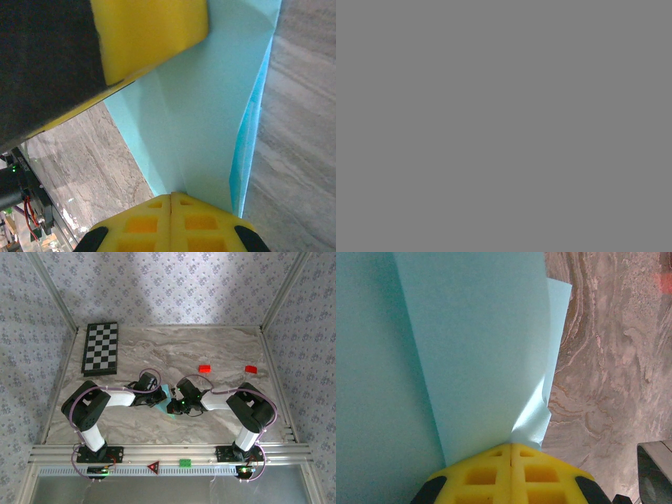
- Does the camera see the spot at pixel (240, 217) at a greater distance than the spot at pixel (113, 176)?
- No
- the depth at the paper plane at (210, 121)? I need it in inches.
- About 2.7 in.
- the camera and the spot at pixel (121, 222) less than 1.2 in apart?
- No
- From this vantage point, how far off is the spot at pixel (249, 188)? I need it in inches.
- It's about 2.7 in away.
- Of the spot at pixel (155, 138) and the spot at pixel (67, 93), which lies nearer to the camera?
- The spot at pixel (67, 93) is nearer the lens.
